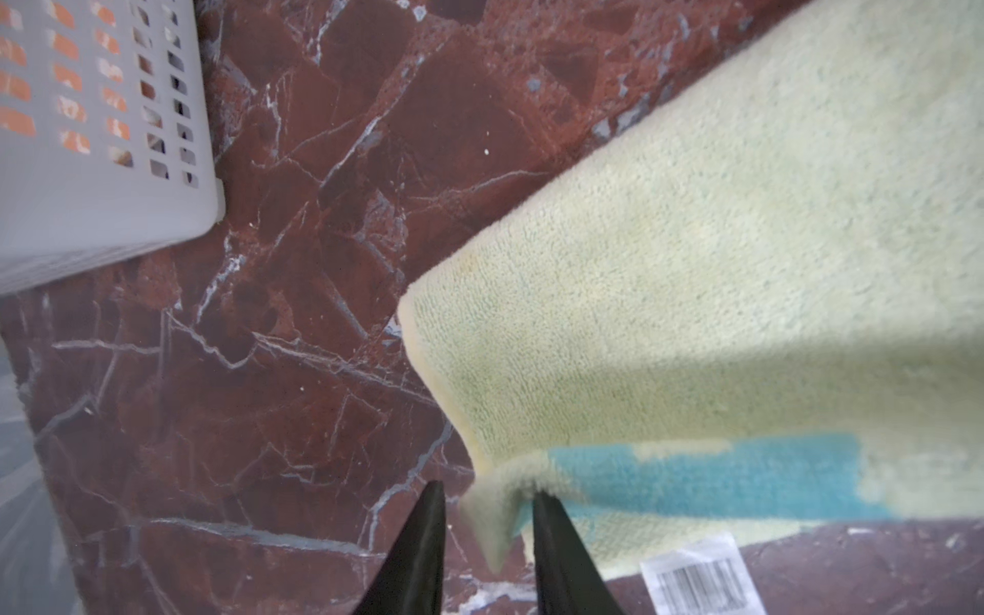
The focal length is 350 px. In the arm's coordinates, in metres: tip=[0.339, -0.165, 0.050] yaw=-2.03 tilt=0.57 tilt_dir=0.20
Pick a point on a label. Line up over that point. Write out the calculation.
Label: at (702, 575)
Going straight down, the gripper lands at: (528, 444)
Gap right in the image: about 0.059 m
Gap up in the image: about -0.032 m
Image right, in the arm's axes = (cos(yaw), sin(yaw)) = (cos(-2.03), sin(-2.03)) = (-0.443, -0.896)
Image up, in the arm's axes = (-sin(yaw), cos(yaw)) = (0.896, -0.443)
Move = gap right * image right + gap up * image up = 0.059 * (-0.443, -0.896) + (-0.032) * (0.896, -0.443) = (-0.055, -0.039) m
New position = tip + move = (0.339, -0.165) + (-0.055, -0.039) = (0.284, -0.204) m
Distance to move = sqrt((-0.055)^2 + (-0.039)^2) = 0.067 m
Lined up before moving (within 0.02 m)? 0.067 >= 0.02, so no
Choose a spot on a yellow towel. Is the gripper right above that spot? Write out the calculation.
Yellow towel: at (691, 266)
Going straight down, the gripper lands at: (528, 444)
Gap right in the image: about 0.053 m
Gap up in the image: about 0.062 m
Image right, in the arm's axes = (cos(yaw), sin(yaw)) = (cos(-2.03), sin(-2.03)) = (-0.443, -0.896)
Image up, in the arm's axes = (-sin(yaw), cos(yaw)) = (0.896, -0.443)
Move = gap right * image right + gap up * image up = 0.053 * (-0.443, -0.896) + 0.062 * (0.896, -0.443) = (0.032, -0.075) m
New position = tip + move = (0.339, -0.165) + (0.032, -0.075) = (0.371, -0.240) m
Distance to move = sqrt(0.032^2 + (-0.075)^2) = 0.082 m
Lined up (within 0.02 m)? 0.082 >= 0.02, so no
